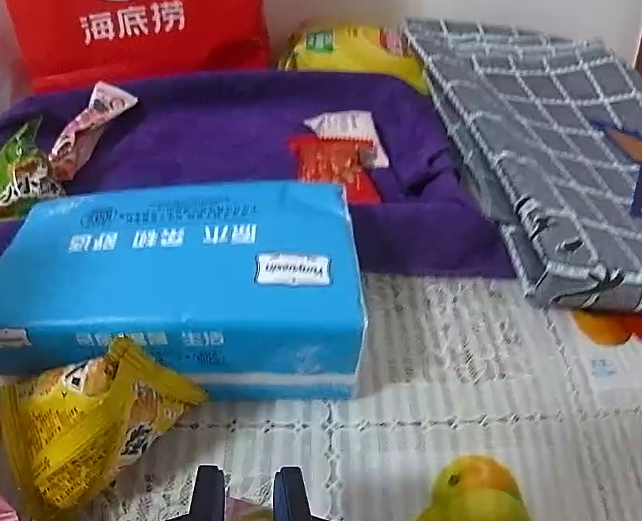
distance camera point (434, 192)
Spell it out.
twenty-seven centimetres
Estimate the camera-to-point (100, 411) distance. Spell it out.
thirteen centimetres
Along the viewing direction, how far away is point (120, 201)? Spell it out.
twenty centimetres
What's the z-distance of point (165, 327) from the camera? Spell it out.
sixteen centimetres
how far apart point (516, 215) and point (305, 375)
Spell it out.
sixteen centimetres
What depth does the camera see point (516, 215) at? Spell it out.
twenty-six centimetres
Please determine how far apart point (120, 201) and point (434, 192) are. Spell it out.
seventeen centimetres
